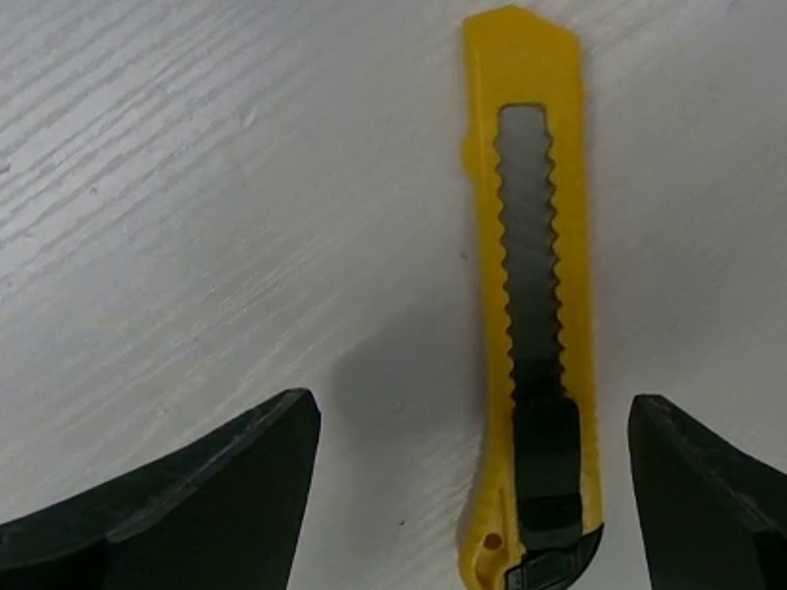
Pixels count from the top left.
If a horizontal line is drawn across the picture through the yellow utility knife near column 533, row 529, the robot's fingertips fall above it.
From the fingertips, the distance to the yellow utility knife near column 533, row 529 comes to 0.03 m.
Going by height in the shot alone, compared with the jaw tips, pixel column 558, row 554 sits lower.
